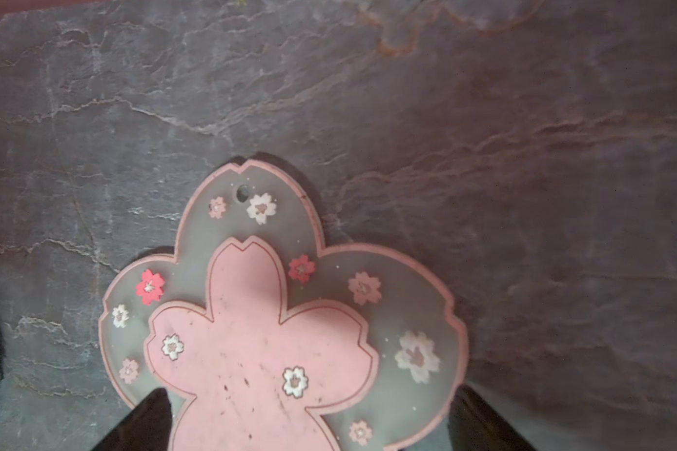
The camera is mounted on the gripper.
L/R of the pink flower coaster @ [279, 358] w.r.t. gripper	left
forward gap from fingertips along the gripper's pointing direction to the pink flower coaster @ [279, 358] (mm)	28
